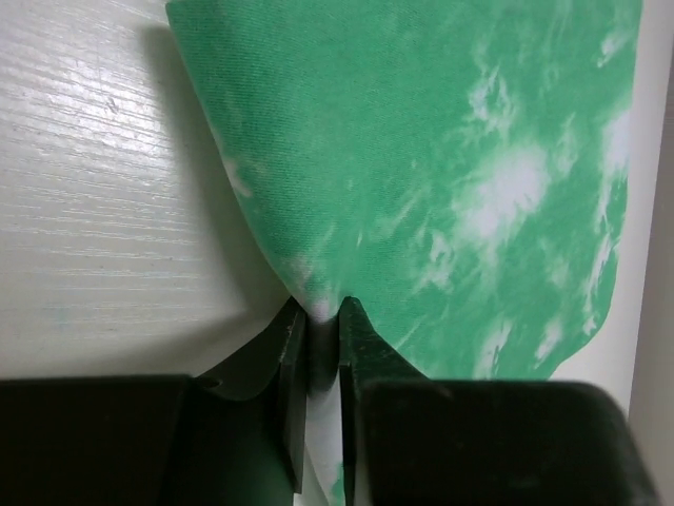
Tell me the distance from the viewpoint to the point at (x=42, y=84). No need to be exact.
99 millimeters.
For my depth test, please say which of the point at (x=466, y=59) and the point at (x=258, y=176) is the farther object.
The point at (x=466, y=59).
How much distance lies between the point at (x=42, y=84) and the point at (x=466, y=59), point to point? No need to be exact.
140 millimeters.
